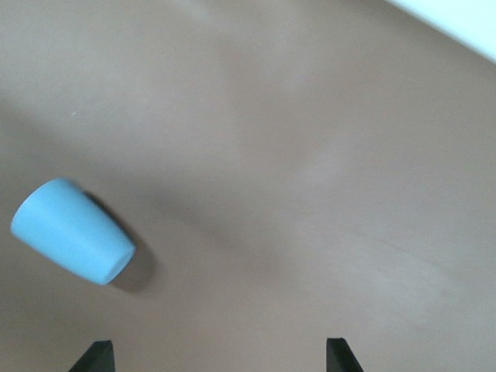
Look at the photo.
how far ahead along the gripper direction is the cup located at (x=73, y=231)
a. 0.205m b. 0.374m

a

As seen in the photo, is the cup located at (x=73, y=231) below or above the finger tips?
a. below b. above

b

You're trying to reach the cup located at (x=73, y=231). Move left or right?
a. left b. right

a

